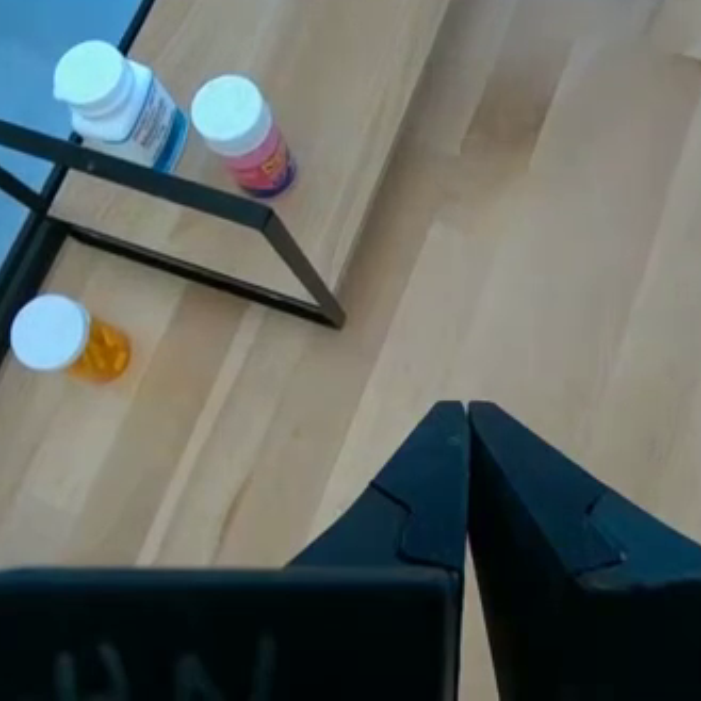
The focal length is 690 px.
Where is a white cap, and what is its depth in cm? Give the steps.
Location: (47, 335)
Edges: (11, 332), (88, 332)
Span in the image = 88 - 11 = 77 px
Actual span ≈ 4.6 cm
Distance = focal length · actual span / span in the image = 690 · 4.6 / 77 = 41.2 cm
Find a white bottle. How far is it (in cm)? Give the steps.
Location: (128, 122)
Edges: (55, 67), (181, 146)
Span in the image = √((181 - 55)² + (146 - 67)²) = 149 px
Actual span ≈ 8.2 cm
Distance = focal length · actual span / span in the image = 690 · 8.2 / 149 = 38.0 cm
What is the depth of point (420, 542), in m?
0.06
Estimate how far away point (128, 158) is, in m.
0.40
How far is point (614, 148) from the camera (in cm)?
46.8
